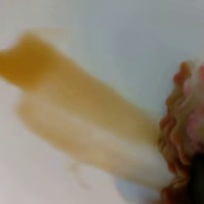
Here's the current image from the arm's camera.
Prompt: Please report the distance between the lens and the point at x=58, y=185. Report lengths in centimeters.
Response: 12.1 centimetres

Prompt: Give the depth of the point at x=162, y=60 relative to the camera. Report lengths in centimeters.
Response: 11.4 centimetres

Prompt: I want to know how far the point at x=150, y=51 is from the camera. Report lengths in centimeters.
Response: 11.4 centimetres

